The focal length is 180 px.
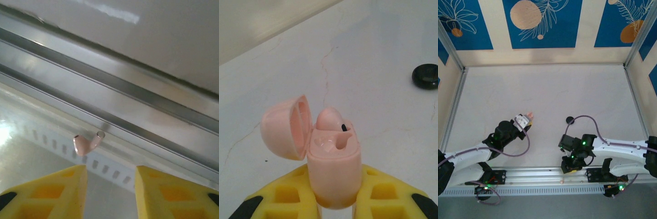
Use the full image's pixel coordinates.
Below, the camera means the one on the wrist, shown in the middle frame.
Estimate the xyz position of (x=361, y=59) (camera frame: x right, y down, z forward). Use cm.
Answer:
(6.7, -10.2, 36.2)

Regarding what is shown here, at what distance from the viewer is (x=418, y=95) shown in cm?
26.6

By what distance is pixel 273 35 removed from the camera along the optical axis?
562 mm

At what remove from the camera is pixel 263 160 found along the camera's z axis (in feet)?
0.806

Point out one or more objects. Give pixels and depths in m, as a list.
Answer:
- case (333, 160): 0.058 m

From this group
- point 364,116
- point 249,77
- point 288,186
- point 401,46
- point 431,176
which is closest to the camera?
point 288,186

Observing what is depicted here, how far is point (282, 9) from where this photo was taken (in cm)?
54.5

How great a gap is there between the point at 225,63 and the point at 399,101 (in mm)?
447

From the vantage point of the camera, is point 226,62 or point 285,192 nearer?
point 285,192

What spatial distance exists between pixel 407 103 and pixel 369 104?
0.056 meters

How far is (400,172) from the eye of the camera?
0.642 feet

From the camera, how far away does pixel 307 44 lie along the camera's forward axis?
0.454 m

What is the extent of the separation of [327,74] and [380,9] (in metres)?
0.320

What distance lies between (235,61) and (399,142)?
448mm

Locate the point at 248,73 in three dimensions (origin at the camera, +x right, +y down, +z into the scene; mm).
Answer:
(-182, -82, 416)

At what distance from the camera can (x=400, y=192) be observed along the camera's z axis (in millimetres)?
64

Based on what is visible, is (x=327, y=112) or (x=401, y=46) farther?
(x=401, y=46)

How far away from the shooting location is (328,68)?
364 millimetres
